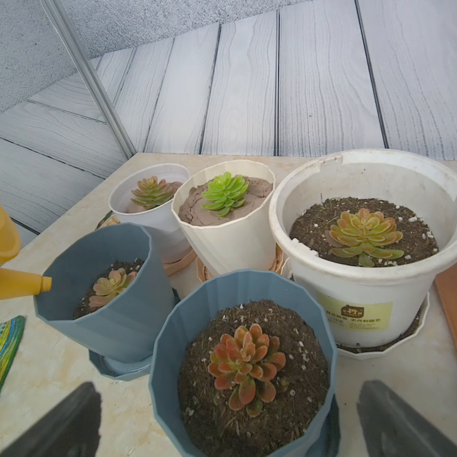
The distance from the fingertips to the pink-green succulent at (110,286) is 27 centimetres.
